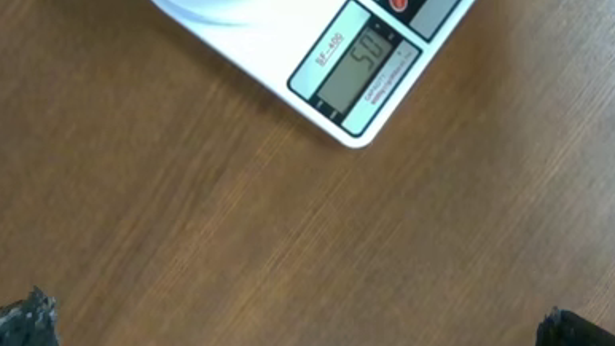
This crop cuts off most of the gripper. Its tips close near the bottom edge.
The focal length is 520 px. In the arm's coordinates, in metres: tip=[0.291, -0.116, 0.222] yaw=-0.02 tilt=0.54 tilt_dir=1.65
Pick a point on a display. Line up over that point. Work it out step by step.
Display: at (368, 53)
Going straight down, the gripper lands at: (323, 233)
Offset right in the picture ≈ 0.028 m
Offset up in the picture ≈ 0.110 m
Picture right, in the arm's axes = (cos(yaw), sin(yaw)) = (cos(-0.02), sin(-0.02)) = (1.000, -0.020)
Picture up, in the arm's axes = (-sin(yaw), cos(yaw)) = (0.020, 1.000)
Move = offset right × picture right + offset up × picture up = 0.028 × (1.000, -0.020) + 0.110 × (0.020, 1.000) = (0.030, 0.109) m
New position = tip + move = (0.291, -0.116) + (0.030, 0.109) = (0.321, -0.007) m
Length of the move = √(0.030² + 0.109²) = 0.113 m
Lined up already (within 0.02 m)? 0.113 ≥ 0.02, so no
